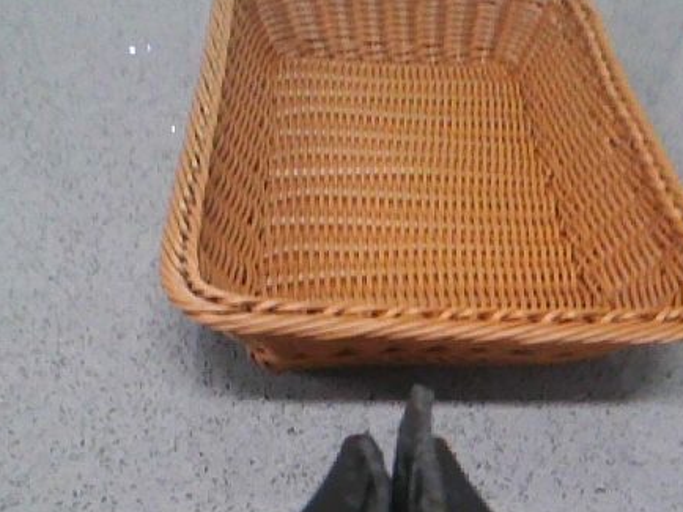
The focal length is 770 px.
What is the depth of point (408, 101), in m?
0.52
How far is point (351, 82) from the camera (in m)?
0.53
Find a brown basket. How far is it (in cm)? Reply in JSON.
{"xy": [427, 177], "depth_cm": 45.6}
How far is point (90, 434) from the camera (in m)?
0.33
